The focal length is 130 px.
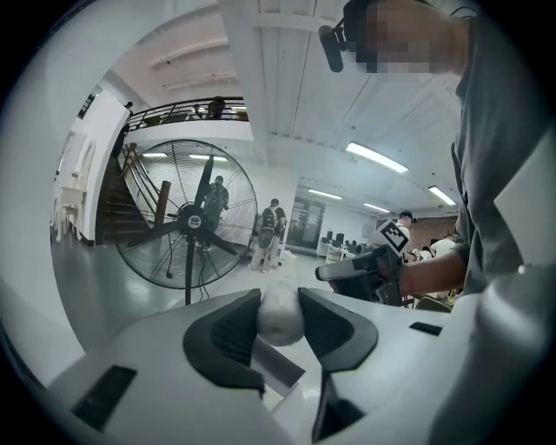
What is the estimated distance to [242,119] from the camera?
2.58 meters

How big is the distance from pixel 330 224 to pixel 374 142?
341.9cm

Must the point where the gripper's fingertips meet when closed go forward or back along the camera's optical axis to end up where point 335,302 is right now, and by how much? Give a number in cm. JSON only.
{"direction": "back", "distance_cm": 4.3}

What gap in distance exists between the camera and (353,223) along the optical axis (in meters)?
4.86

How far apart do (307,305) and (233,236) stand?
0.75m

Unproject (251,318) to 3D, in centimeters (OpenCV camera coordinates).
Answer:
(-1.9, 6.7, 7.9)

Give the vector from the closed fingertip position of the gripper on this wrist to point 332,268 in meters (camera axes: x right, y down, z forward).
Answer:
(0.083, 0.023, 0.096)

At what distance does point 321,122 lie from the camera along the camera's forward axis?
1.75 meters

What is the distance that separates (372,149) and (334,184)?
2549mm

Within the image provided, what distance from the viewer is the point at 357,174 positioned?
2.97 meters

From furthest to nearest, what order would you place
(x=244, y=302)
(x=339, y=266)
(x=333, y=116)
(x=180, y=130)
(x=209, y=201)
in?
(x=180, y=130) → (x=333, y=116) → (x=209, y=201) → (x=339, y=266) → (x=244, y=302)

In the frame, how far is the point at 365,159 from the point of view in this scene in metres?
2.30

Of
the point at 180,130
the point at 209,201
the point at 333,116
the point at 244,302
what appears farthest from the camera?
the point at 180,130

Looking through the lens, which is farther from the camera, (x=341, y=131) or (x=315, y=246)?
(x=315, y=246)

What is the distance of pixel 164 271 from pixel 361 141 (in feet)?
9.89

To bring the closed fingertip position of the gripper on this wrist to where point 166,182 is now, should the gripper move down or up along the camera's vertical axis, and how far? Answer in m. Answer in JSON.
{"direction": "up", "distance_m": 0.234}

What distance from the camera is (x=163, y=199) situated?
0.48m

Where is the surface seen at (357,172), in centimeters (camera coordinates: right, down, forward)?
(199.5, -127.6, 289.4)

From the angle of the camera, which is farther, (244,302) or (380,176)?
(380,176)

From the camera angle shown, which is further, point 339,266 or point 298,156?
point 298,156

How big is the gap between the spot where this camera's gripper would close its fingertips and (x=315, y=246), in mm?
5177

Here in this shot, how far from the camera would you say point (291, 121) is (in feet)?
6.22

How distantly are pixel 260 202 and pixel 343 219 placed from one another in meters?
3.36

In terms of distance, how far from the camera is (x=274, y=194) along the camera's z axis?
11.637 ft

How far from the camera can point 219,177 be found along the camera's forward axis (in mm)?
644

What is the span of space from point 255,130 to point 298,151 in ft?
3.55

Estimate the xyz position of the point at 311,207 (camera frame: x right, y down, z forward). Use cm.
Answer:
(127.0, -60.5, 490.9)
